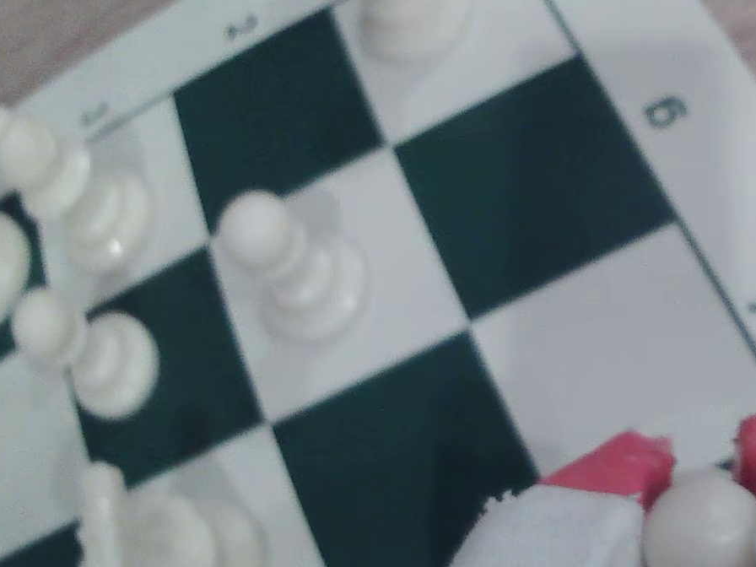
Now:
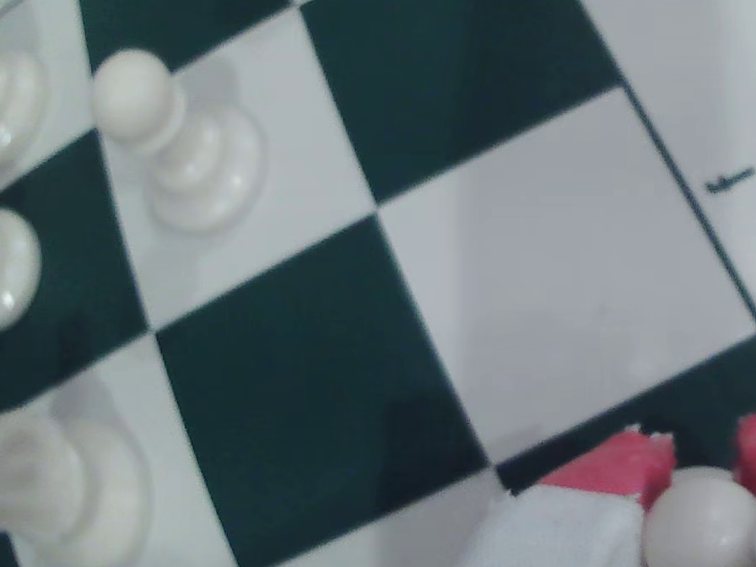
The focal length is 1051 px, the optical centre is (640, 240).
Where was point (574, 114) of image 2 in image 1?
[637, 246]
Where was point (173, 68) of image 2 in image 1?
[283, 199]
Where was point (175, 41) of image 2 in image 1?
[280, 173]
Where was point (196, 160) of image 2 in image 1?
[311, 283]
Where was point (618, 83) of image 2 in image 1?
[674, 220]
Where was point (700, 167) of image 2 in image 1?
[744, 291]
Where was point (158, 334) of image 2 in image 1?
[274, 426]
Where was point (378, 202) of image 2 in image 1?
[471, 320]
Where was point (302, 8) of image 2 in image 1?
[395, 148]
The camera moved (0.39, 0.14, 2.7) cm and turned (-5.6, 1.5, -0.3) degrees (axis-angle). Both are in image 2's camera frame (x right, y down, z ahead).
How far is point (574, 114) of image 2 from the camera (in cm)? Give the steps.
Same point in image 1: (637, 246)
Lens distortion: small
With the camera's turn undone = (637, 246) rotated by (5.6, -1.5, 0.3) degrees = (610, 143)
Disparity in x = 610 − 574 = 36 px
Pixels from centre = 610 − 640 = -30 px
Depth = (focal length × move right − pixels from centre × move ahead) ÷ disparity = (1051 × 0.39 − (-30) × 2.7) ÷ 36 = (409.89 − (-81)) ÷ 36 = 490.89 ÷ 36 = 13.6 cm
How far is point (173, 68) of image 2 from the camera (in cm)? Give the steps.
Same point in image 1: (283, 199)
Lens distortion: too large to triangulate
Depth ≈ 14.6 cm
